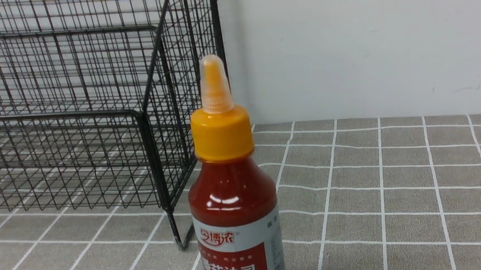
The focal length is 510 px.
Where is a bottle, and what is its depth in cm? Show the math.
Location: (233, 193)
Edges: (188, 199), (275, 189)
Span in the image = sqrt((275 - 188)^2 + (199 - 189)^2) = 88 px
Actual span: about 4.9 cm
Depth = focal length * actual span / span in the image = 510 * 4.9 / 88 = 28.4 cm
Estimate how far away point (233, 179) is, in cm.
27.4
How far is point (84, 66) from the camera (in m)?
0.573
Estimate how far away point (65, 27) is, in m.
0.550
